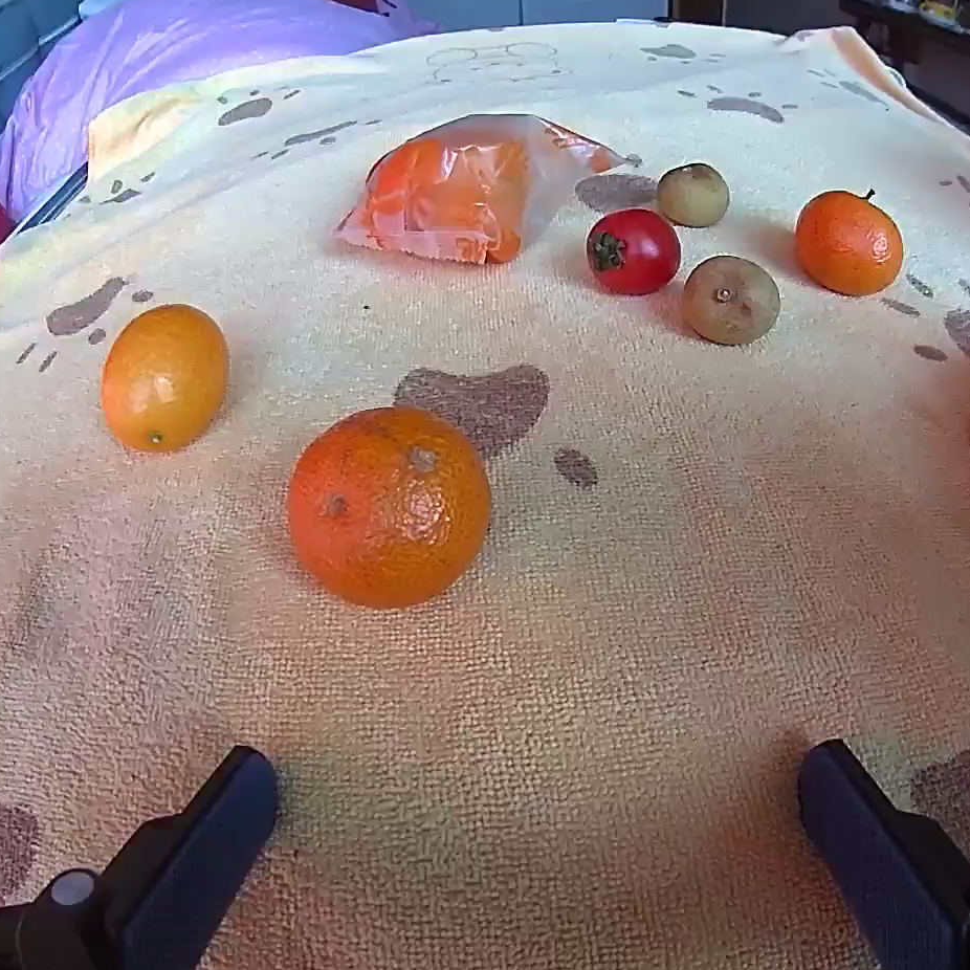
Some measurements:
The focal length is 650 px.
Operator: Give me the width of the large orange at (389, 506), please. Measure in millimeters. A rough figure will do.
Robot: Around 39 millimetres across.
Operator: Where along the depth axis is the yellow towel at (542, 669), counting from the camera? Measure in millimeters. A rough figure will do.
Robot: 122 millimetres or so.
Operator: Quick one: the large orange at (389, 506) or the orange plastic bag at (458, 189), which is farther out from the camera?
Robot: The orange plastic bag.
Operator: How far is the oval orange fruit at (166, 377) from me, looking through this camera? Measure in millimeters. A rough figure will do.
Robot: Depth: 143 millimetres.
